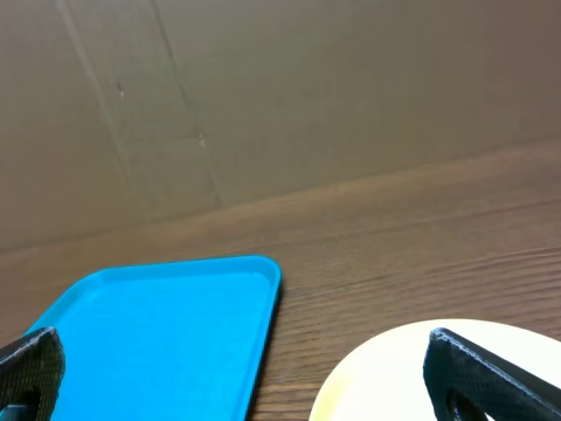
The surface at (44, 177) lies at roughly 64 cm from the camera.
Relative to the camera, the surface at (305, 39) is deeper than the surface at (375, 322) by 19 cm.
The range from the camera to the surface at (351, 296) is 38 cm.
The camera is separated from the surface at (544, 321) by 30 cm.
